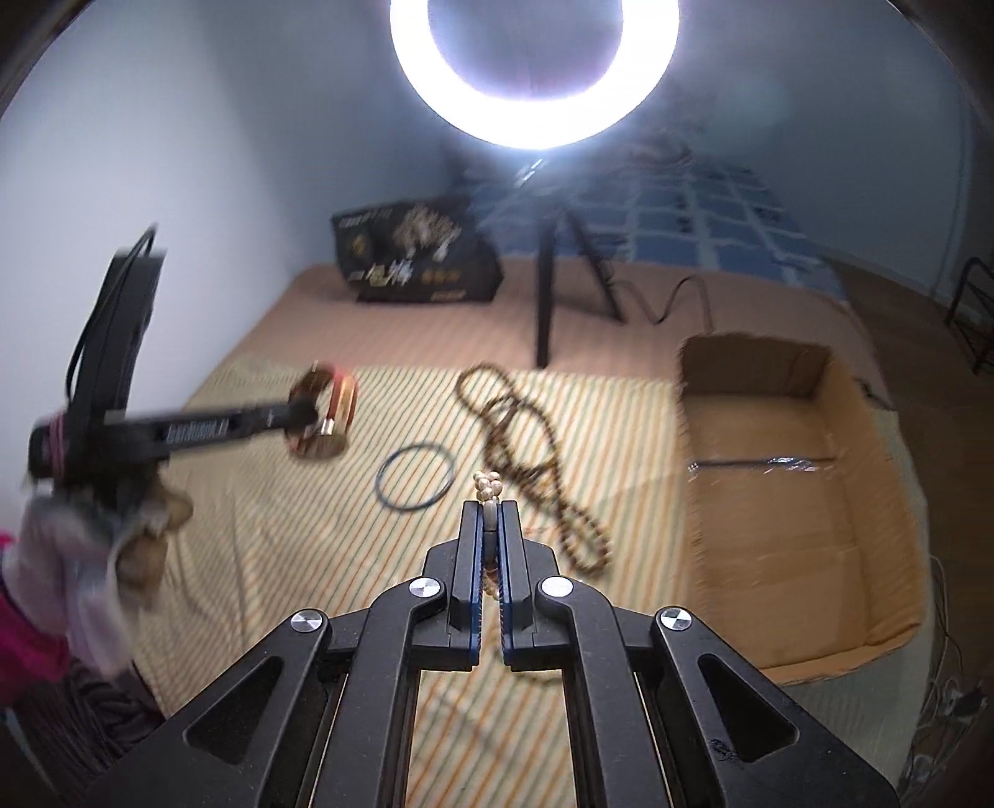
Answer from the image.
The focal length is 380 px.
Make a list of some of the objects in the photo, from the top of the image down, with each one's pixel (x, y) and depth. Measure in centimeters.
1. black tripod: [553, 209]; 32.0 cm
2. blue checkered blanket: [702, 214]; 64.9 cm

